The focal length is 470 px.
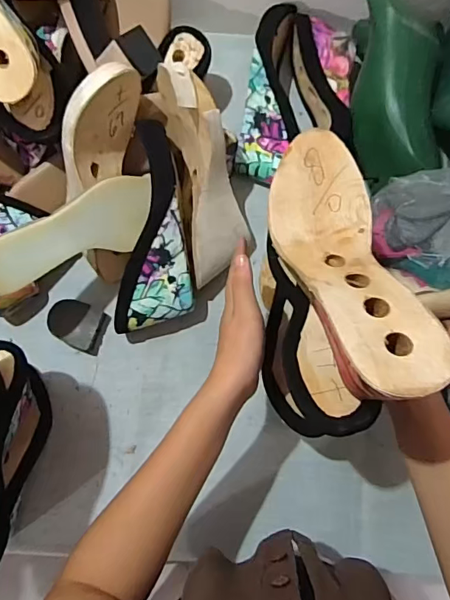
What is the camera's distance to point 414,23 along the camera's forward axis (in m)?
0.50

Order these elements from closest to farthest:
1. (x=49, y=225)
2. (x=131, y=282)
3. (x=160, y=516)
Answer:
(x=160, y=516), (x=49, y=225), (x=131, y=282)

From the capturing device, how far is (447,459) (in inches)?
15.23

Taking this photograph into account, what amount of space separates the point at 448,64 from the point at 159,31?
341mm

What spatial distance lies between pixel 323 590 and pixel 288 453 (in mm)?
229

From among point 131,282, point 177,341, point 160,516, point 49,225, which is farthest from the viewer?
point 177,341

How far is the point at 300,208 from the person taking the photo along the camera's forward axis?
1.225 feet

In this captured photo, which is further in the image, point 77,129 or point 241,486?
point 241,486

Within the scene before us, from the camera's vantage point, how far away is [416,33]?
501mm

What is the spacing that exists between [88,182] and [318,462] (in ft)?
1.35

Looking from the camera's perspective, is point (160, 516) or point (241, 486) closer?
point (160, 516)

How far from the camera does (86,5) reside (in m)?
0.52

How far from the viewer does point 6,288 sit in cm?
45.7

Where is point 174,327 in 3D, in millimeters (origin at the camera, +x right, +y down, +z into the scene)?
(-63, 34, 577)

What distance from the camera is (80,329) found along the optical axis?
555 mm

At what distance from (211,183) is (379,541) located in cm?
44.9

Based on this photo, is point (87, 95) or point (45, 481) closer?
point (87, 95)

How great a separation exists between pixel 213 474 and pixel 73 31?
1.701 ft

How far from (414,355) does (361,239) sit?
0.12m

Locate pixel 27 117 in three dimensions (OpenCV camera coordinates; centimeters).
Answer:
(-21.1, -19.4, 50.3)

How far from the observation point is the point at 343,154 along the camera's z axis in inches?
15.07

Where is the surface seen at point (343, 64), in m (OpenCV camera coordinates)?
(0.147, -0.291, 0.589)

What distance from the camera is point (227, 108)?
0.63 meters
